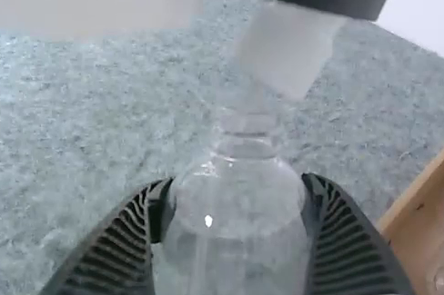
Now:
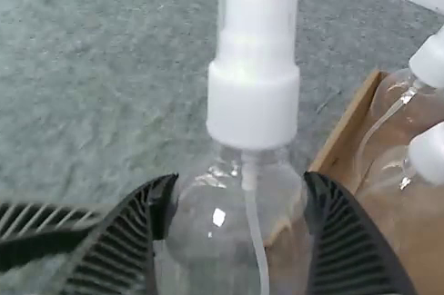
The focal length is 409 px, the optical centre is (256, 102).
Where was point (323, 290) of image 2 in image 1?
on the gripper
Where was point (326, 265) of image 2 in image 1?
on the gripper
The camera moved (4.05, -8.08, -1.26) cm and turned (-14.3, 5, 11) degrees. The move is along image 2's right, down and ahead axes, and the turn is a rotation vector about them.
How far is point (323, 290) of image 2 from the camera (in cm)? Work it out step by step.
In image 1: it moves with the camera, so can't triangulate
Estimated depth: about 8.6 cm
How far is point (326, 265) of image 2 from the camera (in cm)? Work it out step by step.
In image 1: it moves with the camera, so can't triangulate
Estimated depth: about 9.3 cm
